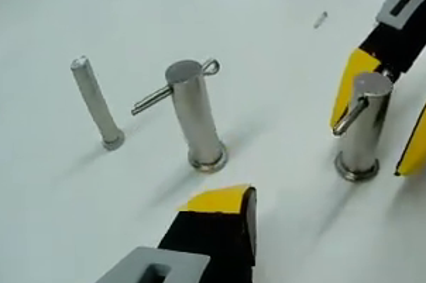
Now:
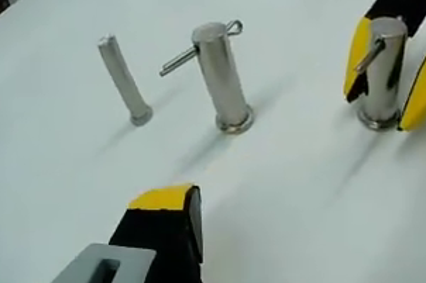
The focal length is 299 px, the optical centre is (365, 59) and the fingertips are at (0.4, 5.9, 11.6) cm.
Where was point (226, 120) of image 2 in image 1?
[199, 158]
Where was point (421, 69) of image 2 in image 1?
[422, 113]
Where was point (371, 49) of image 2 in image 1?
[355, 106]
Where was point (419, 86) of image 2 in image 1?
[421, 130]
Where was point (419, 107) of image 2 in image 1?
[420, 152]
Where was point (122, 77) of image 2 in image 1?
[94, 99]
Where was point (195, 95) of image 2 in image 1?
[168, 124]
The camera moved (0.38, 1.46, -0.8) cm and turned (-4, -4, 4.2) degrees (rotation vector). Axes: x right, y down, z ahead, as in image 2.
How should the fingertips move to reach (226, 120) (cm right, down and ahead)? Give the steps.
In image 1: (199, 158)
Lens distortion: too large to triangulate
Depth by eye ≈ 15.9 cm
Right of the camera ≈ -8.2 cm
Down from the camera ≈ 3.5 cm
From the fingertips = (right, down, depth) - fingertips = (-8.2, 3.5, 15.9) - (0.4, 5.9, 11.6) = (-8.6, -2.4, 4.3) cm
Between the fingers? no
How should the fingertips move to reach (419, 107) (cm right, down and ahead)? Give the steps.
In image 1: (420, 152)
Lens distortion: too large to triangulate
Depth by eye ≈ 14.6 cm
Right of the camera = (x - centre x) · depth / focal length = (419 - 365) · 14.6 / 299 = 2.6 cm
Down from the camera = (y - centre y) · depth / focal length = (107 - 59) · 14.6 / 299 = 2.3 cm
From the fingertips = (right, down, depth) - fingertips = (2.6, 2.3, 14.6) - (0.4, 5.9, 11.6) = (2.2, -3.6, 3.0) cm
Between the fingers? no
